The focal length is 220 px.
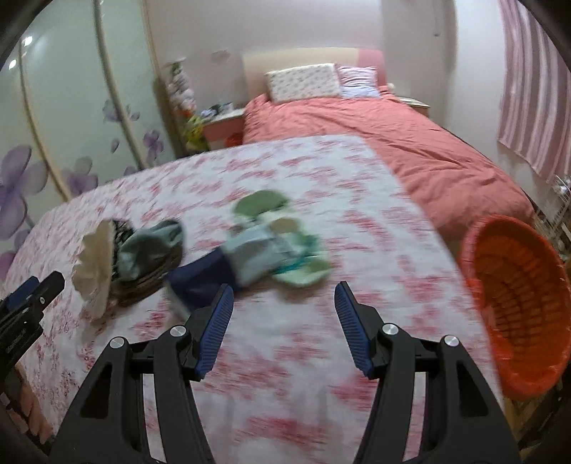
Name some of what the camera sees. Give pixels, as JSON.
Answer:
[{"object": "basket", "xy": [518, 314]}]

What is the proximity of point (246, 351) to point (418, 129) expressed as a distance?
1531mm

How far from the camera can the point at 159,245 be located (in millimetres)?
208

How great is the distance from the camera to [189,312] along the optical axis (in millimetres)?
160

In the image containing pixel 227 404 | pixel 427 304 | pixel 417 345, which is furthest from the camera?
pixel 427 304

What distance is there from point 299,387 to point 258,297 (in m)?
0.086

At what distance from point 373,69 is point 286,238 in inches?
94.40

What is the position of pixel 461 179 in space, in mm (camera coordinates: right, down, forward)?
(748, -229, 700)

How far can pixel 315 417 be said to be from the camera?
0.110 metres

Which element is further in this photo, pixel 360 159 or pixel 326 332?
pixel 360 159

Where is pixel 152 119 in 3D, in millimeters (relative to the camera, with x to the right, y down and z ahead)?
(-1209, -1027, 1538)

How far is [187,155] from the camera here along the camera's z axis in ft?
6.839

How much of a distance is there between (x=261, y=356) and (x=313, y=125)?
134.0 cm

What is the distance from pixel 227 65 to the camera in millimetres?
1642

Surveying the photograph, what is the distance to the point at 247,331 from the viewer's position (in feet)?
0.538

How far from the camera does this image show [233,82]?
178.0cm

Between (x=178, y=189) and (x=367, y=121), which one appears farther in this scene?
(x=367, y=121)

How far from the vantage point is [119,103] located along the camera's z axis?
1.022 m
